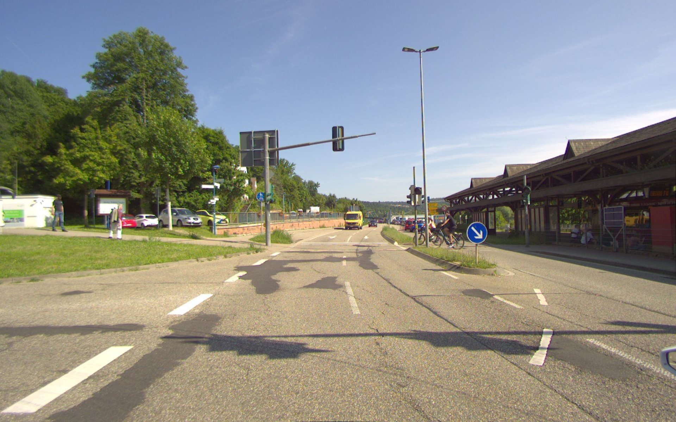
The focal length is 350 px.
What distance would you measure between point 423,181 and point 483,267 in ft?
24.9

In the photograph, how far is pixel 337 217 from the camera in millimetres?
68322

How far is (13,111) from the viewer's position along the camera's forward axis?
257 feet

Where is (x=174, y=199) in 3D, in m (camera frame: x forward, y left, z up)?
(44.64, 21.42, 1.80)

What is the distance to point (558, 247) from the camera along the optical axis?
17.7 meters

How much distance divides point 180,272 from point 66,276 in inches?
112

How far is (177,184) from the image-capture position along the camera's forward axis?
43.9m

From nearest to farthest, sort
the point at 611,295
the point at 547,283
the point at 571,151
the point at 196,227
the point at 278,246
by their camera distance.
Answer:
1. the point at 611,295
2. the point at 547,283
3. the point at 278,246
4. the point at 571,151
5. the point at 196,227

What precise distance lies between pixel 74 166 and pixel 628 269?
28.9 meters

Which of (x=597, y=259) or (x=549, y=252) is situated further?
(x=549, y=252)

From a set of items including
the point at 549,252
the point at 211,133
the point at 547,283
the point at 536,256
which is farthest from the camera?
the point at 211,133

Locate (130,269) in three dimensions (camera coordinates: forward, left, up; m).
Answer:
(10.34, 6.26, -1.60)

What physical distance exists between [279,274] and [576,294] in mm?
6811

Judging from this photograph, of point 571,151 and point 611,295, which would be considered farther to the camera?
point 571,151

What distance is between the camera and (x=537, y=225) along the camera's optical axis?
22291 mm

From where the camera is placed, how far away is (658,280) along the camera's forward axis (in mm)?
8554

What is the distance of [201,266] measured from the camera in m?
11.0

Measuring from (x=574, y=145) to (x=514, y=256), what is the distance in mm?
14606

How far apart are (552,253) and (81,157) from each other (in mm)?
28007

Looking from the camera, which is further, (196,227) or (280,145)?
(196,227)

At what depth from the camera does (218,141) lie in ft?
155

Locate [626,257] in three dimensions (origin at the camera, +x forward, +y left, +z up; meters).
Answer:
(12.76, -10.54, -1.57)

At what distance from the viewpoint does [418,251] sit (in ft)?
47.4
